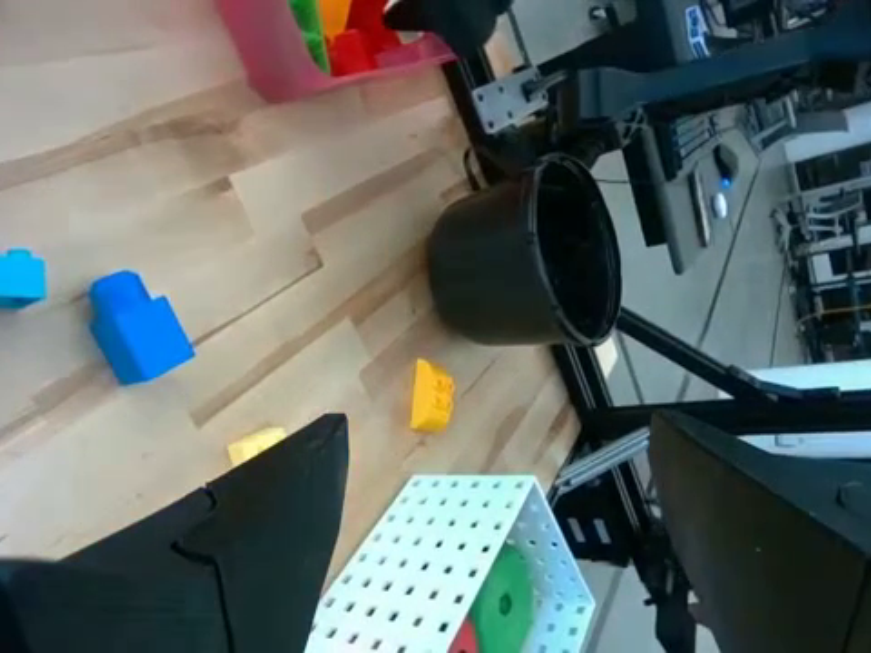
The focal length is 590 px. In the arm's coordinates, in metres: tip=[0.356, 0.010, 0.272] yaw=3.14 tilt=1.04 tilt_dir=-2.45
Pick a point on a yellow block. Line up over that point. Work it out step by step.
Yellow block: at (432, 401)
Going straight down, the gripper lands at: (1, 456)
Error right in the picture ≈ 0.305 m
Error up in the picture ≈ 0.053 m
Picture right, in the arm's axes = (cos(yaw), sin(yaw)) = (cos(3.14), sin(3.14)) = (-1.000, 0.002)
Picture up, in the arm's axes = (-sin(yaw), cos(yaw)) = (-0.002, -1.000)
Move = error right · picture right + error up · picture up = 0.305 · (-1.000, 0.002) + 0.053 · (-0.002, -1.000) = (-0.305, -0.052) m
New position = tip + move = (0.356, 0.010) + (-0.305, -0.052) = (0.051, -0.042) m
Distance to move = √((-0.305)² + (-0.052)²) = 0.309 m
Already lined up (within 0.02 m)? 0.309 ≥ 0.02, so no
